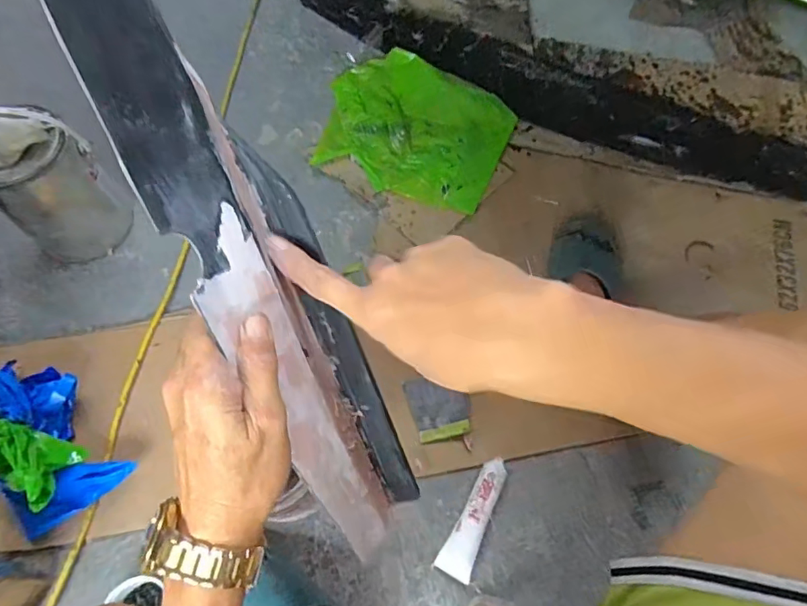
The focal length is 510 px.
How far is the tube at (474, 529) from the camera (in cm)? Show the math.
Edges: (496, 458), (454, 579)
True size ~ 18.2 cm
Size in pixels = sqrt((496 - 454)**2 + (579 - 458)**2) = 128 px
Distance = focal length * true size / size in pixels = 510 * 18.2 / 128 = 72.5 cm
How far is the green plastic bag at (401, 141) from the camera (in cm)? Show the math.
Edges: (331, 83), (502, 155)
True size ~ 37.1 cm
Size in pixels = sqrt((502 - 331)**2 + (155 - 83)**2) = 186 px
Distance = focal length * true size / size in pixels = 510 * 37.1 / 186 = 101.7 cm
